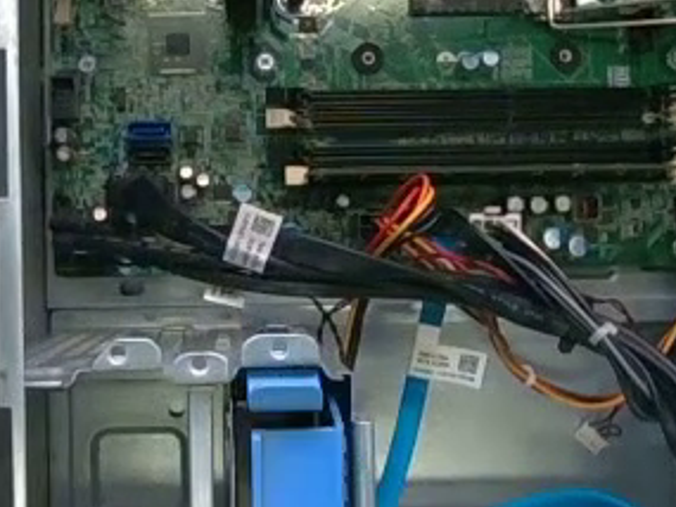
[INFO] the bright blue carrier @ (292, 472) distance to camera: 21.2 centimetres
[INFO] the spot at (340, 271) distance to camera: 28.3 centimetres
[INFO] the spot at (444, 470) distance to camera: 37.7 centimetres
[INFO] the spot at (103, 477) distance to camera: 35.8 centimetres
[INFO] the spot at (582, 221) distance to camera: 36.1 centimetres
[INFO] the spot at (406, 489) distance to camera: 37.6 centimetres
